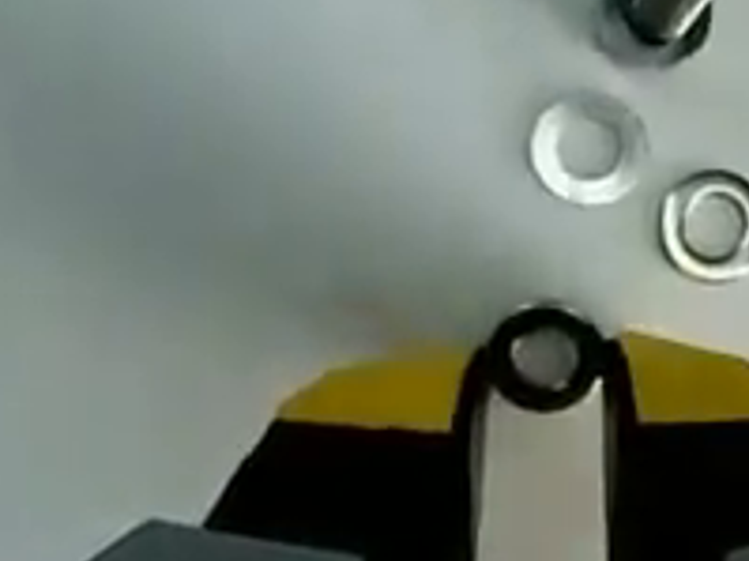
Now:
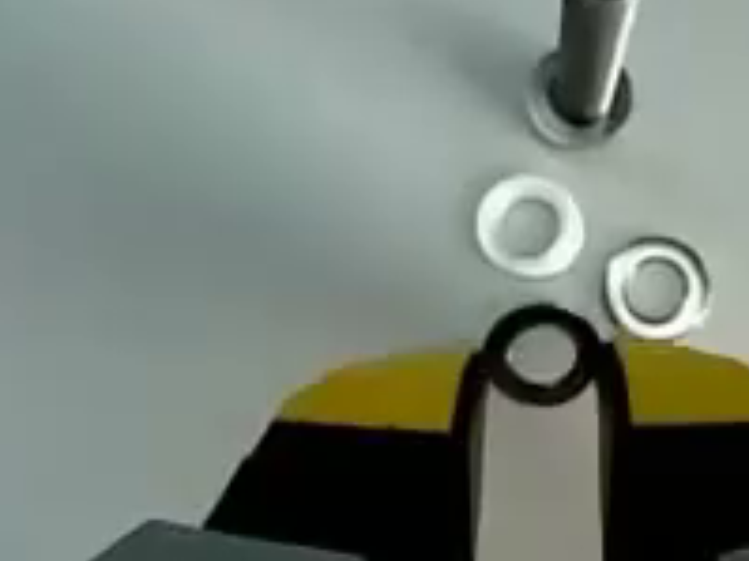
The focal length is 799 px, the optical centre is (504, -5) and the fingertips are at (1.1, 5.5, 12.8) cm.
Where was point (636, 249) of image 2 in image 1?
[697, 184]
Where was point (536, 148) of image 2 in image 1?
[602, 67]
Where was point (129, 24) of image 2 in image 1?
out of view
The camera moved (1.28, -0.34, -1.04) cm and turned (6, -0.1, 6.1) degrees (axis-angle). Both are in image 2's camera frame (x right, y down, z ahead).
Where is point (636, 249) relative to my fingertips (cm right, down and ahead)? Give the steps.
Same point in image 1: (697, 184)
Lens distortion: small
With the camera's turn undone = (697, 184) rotated by (-6, 0.1, -6.1) degrees = (728, 252)
Shift in x = 728 - 636 = 92 px
Pixels from centre = 728 - 504 = 224 px
Depth = (focal length * move right - pixels from centre * move ahead) / shift = (799 * 1.28 - 224 * (-1.04)) / 92 = (1022.72 - (-232.96)) / 92 = 1255.68 / 92 = 13.6 cm
Right of the camera ~ 2.4 cm
Down from the camera ~ 4.5 cm
From the fingertips = (right, down, depth) - fingertips = (2.4, 4.5, 13.6) - (1.1, 5.5, 12.8) = (1.3, -1.0, 0.8) cm
Is that point where the fingertips would close? maybe
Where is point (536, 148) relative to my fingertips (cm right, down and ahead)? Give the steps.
Same point in image 1: (602, 67)
Lens distortion: small
With the camera's turn undone = (602, 67) rotated by (-6, 0.1, -6.1) degrees = (617, 141)
Shift in x = 617 - 536 = 81 px
Pixels from centre = 617 - 504 = 113 px
Depth = (focal length * move right - pixels from centre * move ahead) / shift = (799 * 1.28 - 113 * (-1.04)) / 81 = (1022.72 - (-117.52)) / 81 = 1140.24 / 81 = 14.1 cm
Right of the camera = (x - centre x) * depth / focal length = (536 - 504) * 14.1 / 799 = 0.6 cm
Down from the camera = (y - centre y) * depth / focal length = (148 - (-5)) * 14.1 / 799 = 2.7 cm
From the fingertips = (right, down, depth) - fingertips = (0.6, 2.7, 14.1) - (1.1, 5.5, 12.8) = (-0.5, -2.8, 1.3) cm
Is that point where the fingertips would close? no
